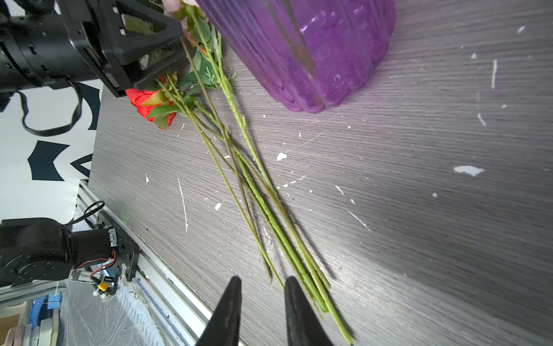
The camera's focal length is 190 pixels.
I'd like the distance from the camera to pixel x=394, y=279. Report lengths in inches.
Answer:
5.5 inches
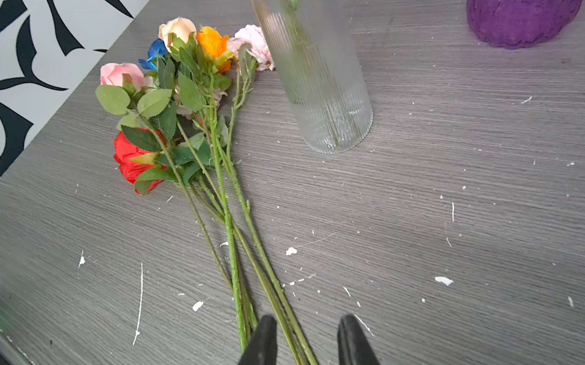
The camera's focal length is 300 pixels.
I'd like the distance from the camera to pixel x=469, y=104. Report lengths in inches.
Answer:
11.8 inches
